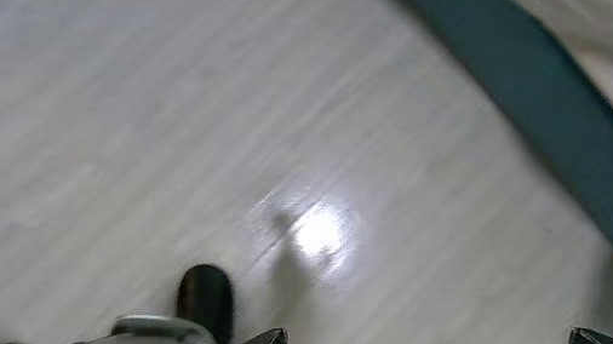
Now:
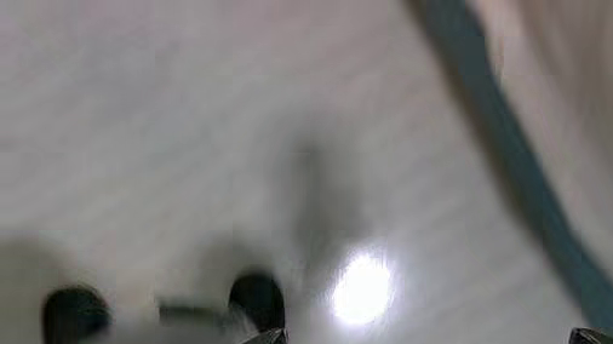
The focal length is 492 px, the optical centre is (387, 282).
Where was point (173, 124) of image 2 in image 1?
out of view
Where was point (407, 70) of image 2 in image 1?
out of view
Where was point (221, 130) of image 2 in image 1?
out of view
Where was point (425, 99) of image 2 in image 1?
out of view
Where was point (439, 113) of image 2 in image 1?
out of view
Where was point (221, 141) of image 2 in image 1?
out of view
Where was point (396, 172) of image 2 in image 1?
out of view
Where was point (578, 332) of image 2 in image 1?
on the gripper
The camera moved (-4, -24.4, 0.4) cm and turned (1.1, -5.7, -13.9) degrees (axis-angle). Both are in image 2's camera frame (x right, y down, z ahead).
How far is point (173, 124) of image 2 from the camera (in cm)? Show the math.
In image 1: out of view, so can't triangulate
Estimated depth ≈ 58.6 cm
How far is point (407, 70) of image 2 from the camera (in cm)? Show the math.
In image 1: out of view, so can't triangulate
Estimated depth ≈ 59.8 cm
